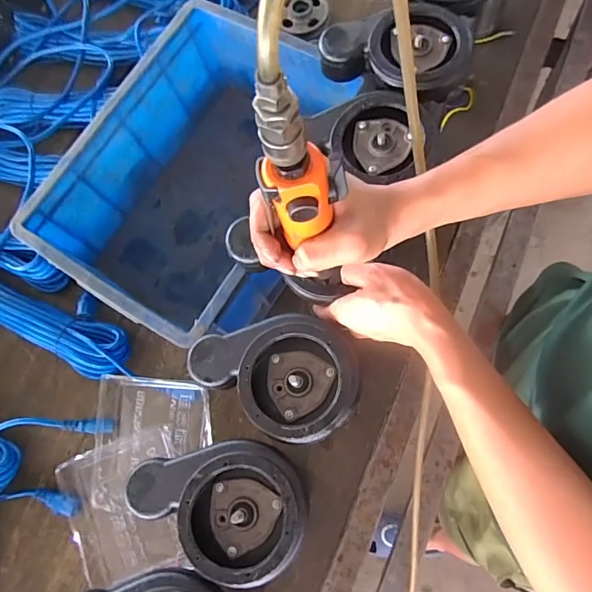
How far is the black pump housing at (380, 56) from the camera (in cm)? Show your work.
Endpoints: (321, 34), (472, 54)
Real size ~ 17.4 cm
Apparent size = sqrt((472 - 321)**2 + (54 - 34)**2) = 152 px
Focal length ~ 440 px
Distance from the camera = focal length * real size / apparent size = 440 * 17.4 / 152 = 50.4 cm
